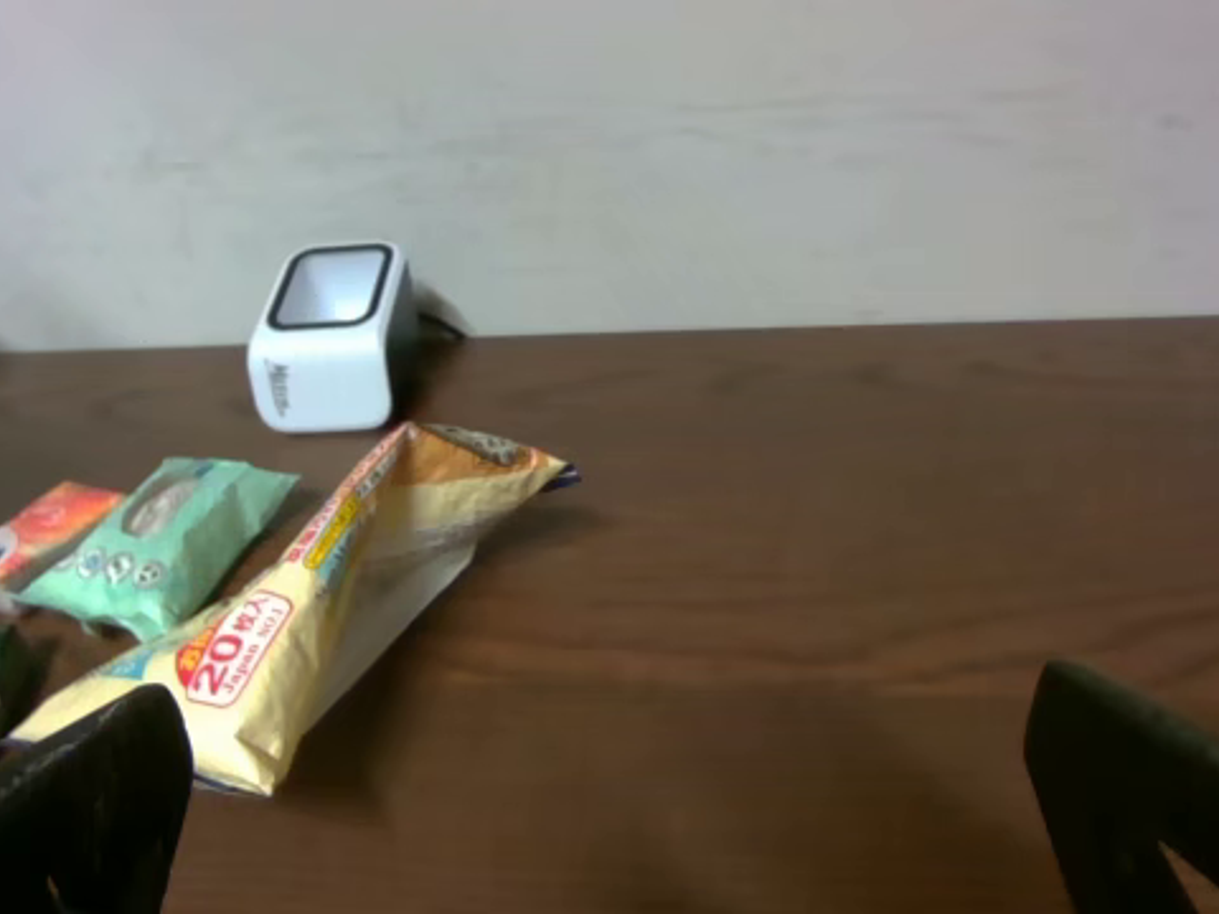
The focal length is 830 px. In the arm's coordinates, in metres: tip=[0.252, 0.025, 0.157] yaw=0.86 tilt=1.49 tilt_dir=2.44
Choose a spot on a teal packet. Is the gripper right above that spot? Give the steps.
Teal packet: at (146, 567)
Where the gripper would land: below the image
Error right in the image ≈ -0.209 m
Error up in the image ≈ 0.225 m
Image right, in the arm's axes = (cos(yaw), sin(yaw)) = (cos(0.86), sin(0.86)) = (0.652, 0.758)
Image up, in the arm's axes = (-sin(yaw), cos(yaw)) = (-0.758, 0.652)
Move = error right × image right + error up × image up = -0.209 × (0.652, 0.758) + 0.225 × (-0.758, 0.652) = (-0.307, -0.012) m
Target = tip + move = (0.252, 0.025) + (-0.307, -0.012) = (-0.055, 0.013) m
Distance to move = √((-0.307)² + (-0.012)²) = 0.307 m
Lined up (within 0.02 m)? 0.307 ≥ 0.02, so no
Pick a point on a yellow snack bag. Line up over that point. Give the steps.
Yellow snack bag: at (270, 656)
Where the gripper would land: below the image
Error right in the image ≈ -0.106 m
Error up in the image ≈ 0.121 m
Image right, in the arm's axes = (cos(yaw), sin(yaw)) = (cos(0.86), sin(0.86)) = (0.652, 0.758)
Image up, in the arm's axes = (-sin(yaw), cos(yaw)) = (-0.758, 0.652)
Move = error right × image right + error up × image up = -0.106 × (0.652, 0.758) + 0.121 × (-0.758, 0.652) = (-0.161, -0.001) m
Target = tip + move = (0.252, 0.025) + (-0.161, -0.001) = (0.091, 0.024) m
Distance to move = √((-0.161)² + (-0.001)²) = 0.161 m
Lined up to begin with (within 0.02 m)? 0.161 ≥ 0.02, so no
